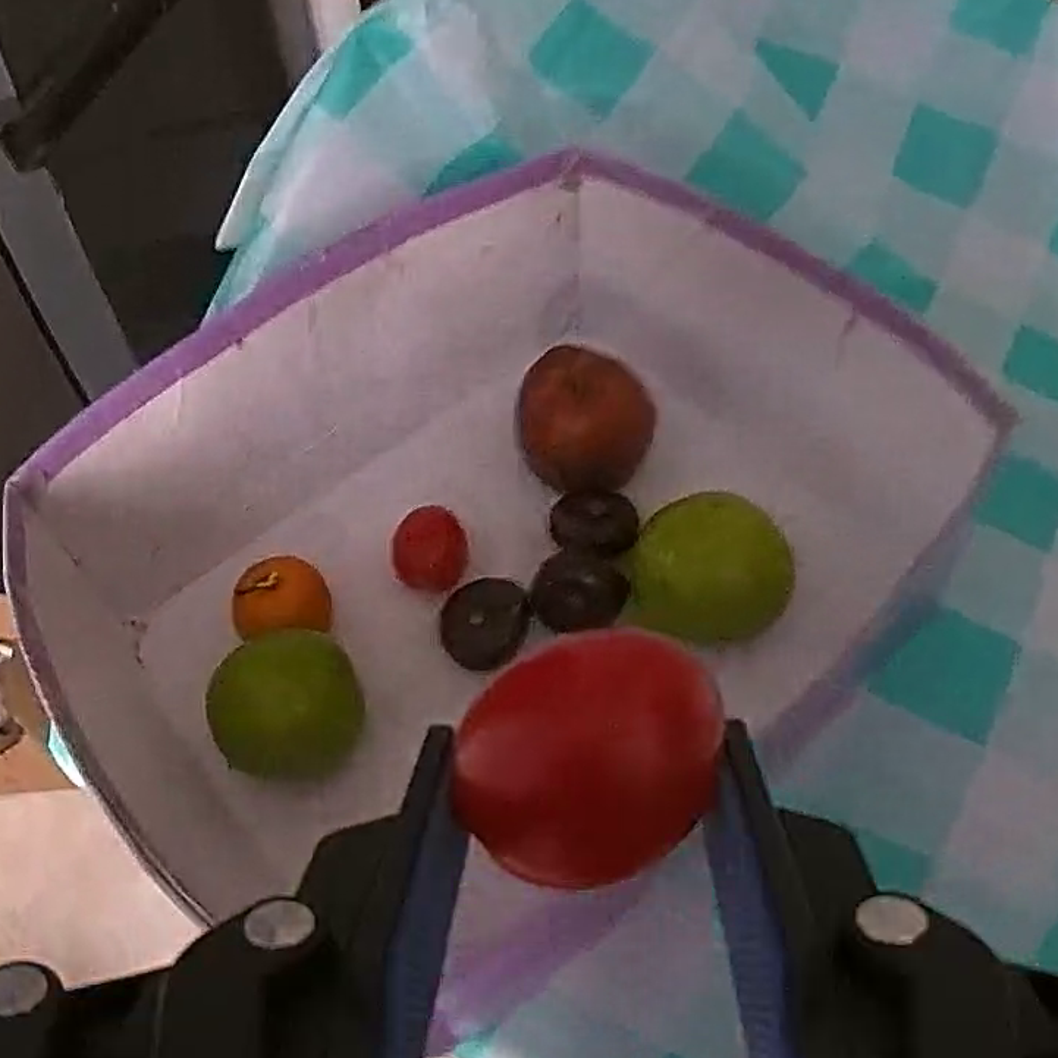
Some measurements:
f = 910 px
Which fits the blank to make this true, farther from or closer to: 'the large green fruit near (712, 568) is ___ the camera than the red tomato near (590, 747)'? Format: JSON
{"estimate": "farther from"}
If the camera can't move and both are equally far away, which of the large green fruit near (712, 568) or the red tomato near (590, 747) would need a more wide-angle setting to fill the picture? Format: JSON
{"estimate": "the large green fruit"}
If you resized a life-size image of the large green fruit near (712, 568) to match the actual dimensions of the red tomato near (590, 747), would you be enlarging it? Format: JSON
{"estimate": "no"}
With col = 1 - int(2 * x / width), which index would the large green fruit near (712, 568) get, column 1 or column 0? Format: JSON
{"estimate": "column 0"}
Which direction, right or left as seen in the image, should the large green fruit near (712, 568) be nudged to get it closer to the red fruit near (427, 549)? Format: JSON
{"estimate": "left"}
